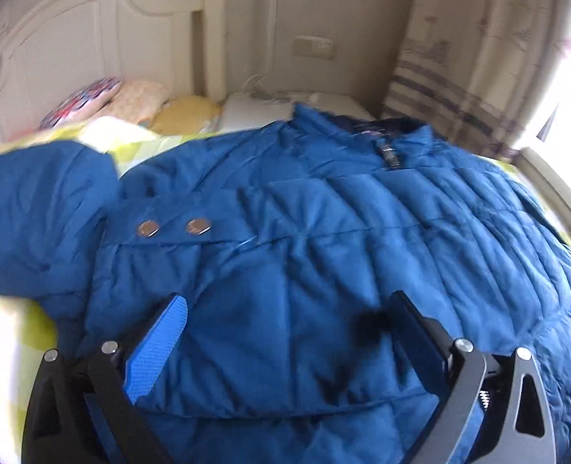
I want the depth gap: how far behind the spot at (300, 376) is the spot at (296, 158)?
Answer: ~128 millimeters
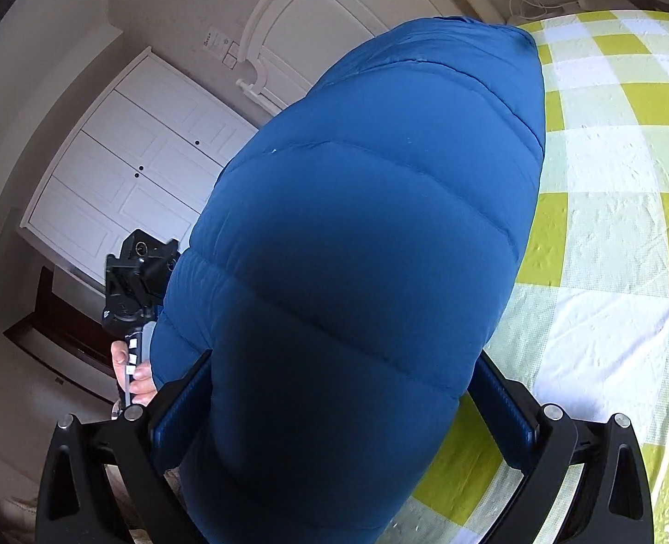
I want the depth gap: how far behind the spot at (330, 334) is the spot at (267, 39)?
Answer: ~984 millimeters
